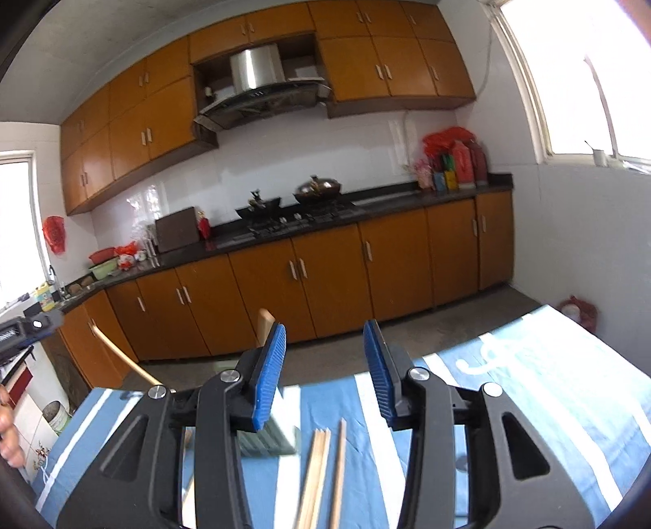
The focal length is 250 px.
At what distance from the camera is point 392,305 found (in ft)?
4.888

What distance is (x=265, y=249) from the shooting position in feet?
4.359

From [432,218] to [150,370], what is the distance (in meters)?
2.237

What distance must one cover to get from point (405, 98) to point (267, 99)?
892 millimetres

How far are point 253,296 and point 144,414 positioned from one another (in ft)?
4.599

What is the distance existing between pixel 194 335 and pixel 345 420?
1.466 metres

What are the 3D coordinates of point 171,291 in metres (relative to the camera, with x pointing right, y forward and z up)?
(-0.960, 1.355, -0.172)

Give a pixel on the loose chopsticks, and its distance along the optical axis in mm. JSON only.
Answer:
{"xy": [322, 472], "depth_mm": 238}

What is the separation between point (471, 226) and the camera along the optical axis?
1363 millimetres

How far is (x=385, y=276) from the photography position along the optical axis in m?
1.427

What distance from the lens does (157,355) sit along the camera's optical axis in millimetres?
1500

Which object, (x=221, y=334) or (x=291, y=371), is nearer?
(x=291, y=371)

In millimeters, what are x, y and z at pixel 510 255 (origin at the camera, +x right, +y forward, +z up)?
(1326, 1448, 65)

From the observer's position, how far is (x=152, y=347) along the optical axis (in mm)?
1475

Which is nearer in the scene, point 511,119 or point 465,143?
point 511,119

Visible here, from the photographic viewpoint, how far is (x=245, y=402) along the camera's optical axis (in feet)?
0.229

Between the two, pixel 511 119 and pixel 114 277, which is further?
pixel 114 277

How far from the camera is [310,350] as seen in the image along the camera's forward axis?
1.509m
